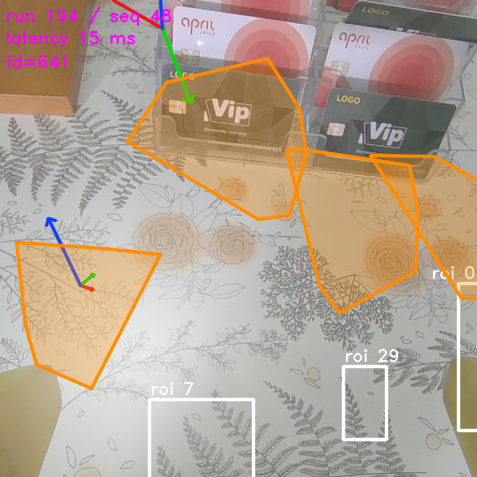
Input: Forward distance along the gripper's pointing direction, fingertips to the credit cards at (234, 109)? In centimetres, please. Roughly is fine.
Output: 19 cm
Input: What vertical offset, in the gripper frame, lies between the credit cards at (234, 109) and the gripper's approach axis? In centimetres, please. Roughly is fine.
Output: 4 cm up
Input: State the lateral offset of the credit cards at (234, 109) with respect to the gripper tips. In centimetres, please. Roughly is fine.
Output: 1 cm left
